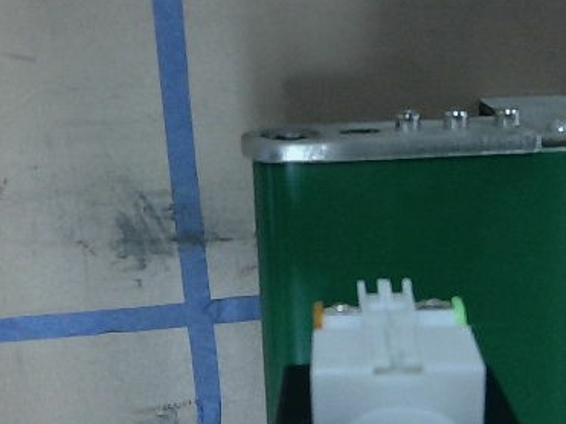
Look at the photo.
1. Please report the distance between the lens and pixel (434,350).
129 mm
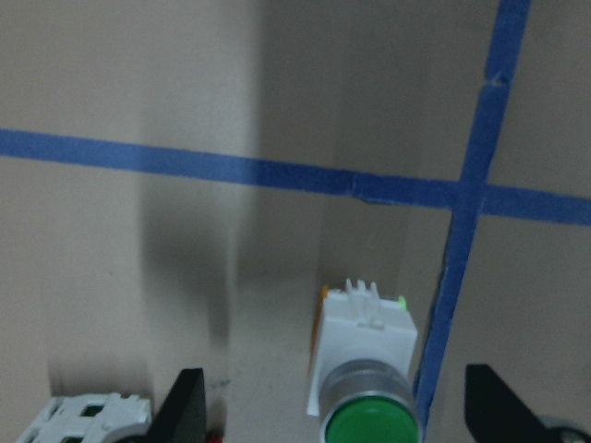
2. Please report the distance between the lens and pixel (89,415).
174 mm
